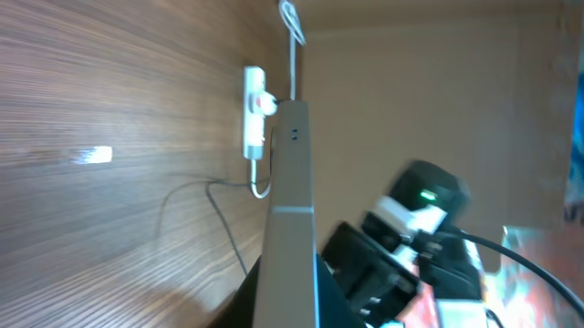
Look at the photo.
deeper of the point at column 219, row 38 and the point at column 416, row 150: The point at column 416, row 150.
the point at column 141, row 164 range from camera: 16 inches.
true distance the point at column 462, row 79 to the point at column 219, row 38: 29 inches.
deeper object, the point at column 423, row 149 vs the point at column 296, row 158: The point at column 423, row 149.
the point at column 474, row 268 observed depth: 13 inches.
the point at column 423, row 149 to the point at column 296, row 158 straight line: 37 inches.
lens-to-point at column 462, row 79 distance: 35 inches.
